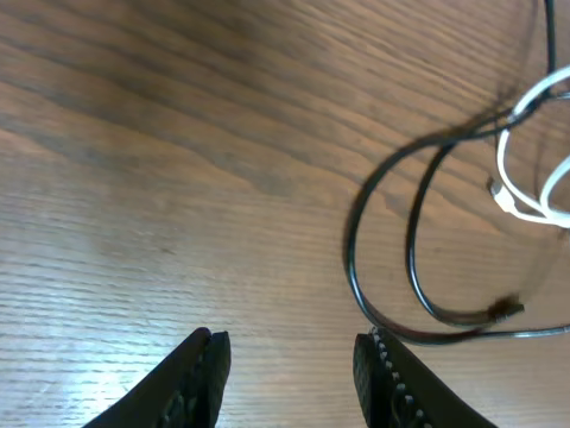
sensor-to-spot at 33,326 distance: 0.164 m.
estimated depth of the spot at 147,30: 0.170 m.
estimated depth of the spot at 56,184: 0.162 m.
